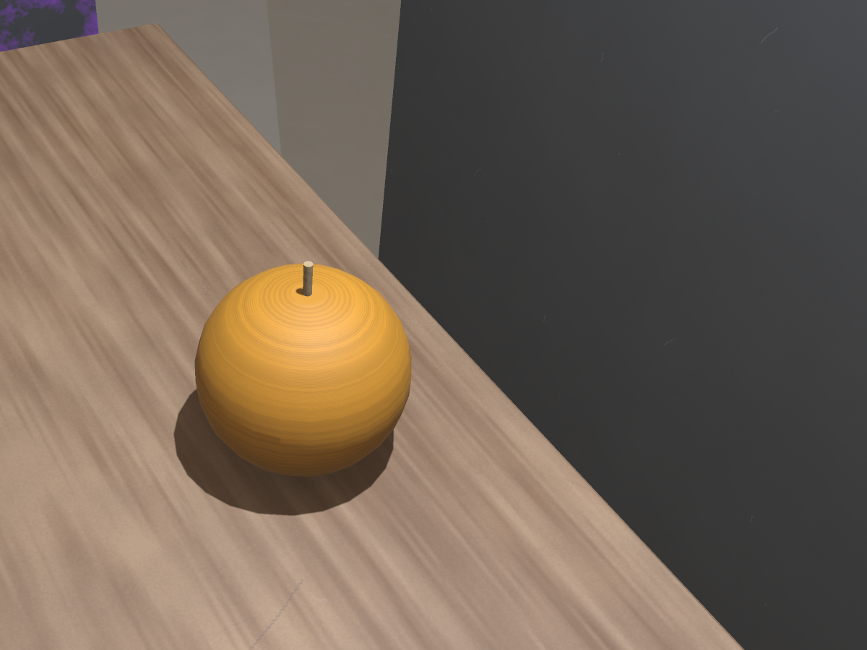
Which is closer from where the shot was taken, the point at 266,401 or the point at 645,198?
the point at 266,401

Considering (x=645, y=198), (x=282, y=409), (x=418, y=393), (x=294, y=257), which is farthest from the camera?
(x=645, y=198)

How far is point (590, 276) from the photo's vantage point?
0.549m

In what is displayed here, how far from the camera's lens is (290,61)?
215.8 centimetres

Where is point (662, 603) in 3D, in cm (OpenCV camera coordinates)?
(6.3, 7.6, 30.9)

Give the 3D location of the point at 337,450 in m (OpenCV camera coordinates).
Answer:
(-0.026, 0.034, 0.304)

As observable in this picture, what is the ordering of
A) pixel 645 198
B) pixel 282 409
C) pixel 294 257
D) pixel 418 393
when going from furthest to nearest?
pixel 645 198 → pixel 294 257 → pixel 418 393 → pixel 282 409

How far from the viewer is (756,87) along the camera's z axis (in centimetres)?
42.7

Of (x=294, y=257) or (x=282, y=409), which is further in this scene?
(x=294, y=257)

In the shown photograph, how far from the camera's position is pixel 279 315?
0.298m

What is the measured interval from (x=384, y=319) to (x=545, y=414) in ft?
1.067

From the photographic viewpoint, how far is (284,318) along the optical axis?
29.8 centimetres

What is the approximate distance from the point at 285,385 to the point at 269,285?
31 millimetres

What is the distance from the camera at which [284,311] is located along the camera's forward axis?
0.982 ft

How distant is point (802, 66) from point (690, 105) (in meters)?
0.060

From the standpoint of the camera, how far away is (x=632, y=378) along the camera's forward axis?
0.546m

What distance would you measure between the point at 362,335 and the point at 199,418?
0.072m

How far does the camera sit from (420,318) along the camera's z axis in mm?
388

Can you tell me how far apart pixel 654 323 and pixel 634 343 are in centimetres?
2.1

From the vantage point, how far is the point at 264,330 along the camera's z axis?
296 mm

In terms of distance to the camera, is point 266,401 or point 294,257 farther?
point 294,257

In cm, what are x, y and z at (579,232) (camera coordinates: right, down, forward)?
(7.1, -4.5, 54.6)

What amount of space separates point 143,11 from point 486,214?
6.016 feet
